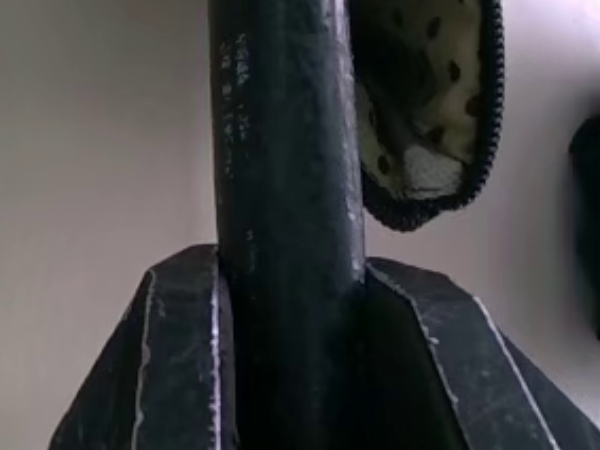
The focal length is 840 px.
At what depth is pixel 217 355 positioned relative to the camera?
68 millimetres

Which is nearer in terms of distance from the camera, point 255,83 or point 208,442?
point 208,442

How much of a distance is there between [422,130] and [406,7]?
2.5 cm

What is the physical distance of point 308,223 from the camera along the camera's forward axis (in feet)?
0.288

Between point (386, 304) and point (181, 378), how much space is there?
0.025 metres

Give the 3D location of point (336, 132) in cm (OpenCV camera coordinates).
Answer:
(0.4, -1.0, 9.3)

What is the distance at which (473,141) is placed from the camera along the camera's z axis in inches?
6.76

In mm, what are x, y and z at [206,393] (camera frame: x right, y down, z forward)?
(-7, 13, 63)

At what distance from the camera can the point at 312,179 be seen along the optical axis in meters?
0.090

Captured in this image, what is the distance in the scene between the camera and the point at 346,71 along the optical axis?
0.098 m

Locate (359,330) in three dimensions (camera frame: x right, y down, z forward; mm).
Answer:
(6, 10, 86)

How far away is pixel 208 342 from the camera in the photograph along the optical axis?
0.229ft

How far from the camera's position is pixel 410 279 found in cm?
8.5

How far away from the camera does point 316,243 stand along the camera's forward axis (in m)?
0.087

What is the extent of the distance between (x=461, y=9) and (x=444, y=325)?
0.336ft

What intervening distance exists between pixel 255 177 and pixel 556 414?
39mm

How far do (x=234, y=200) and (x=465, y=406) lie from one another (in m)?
0.036

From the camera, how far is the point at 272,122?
3.60 inches
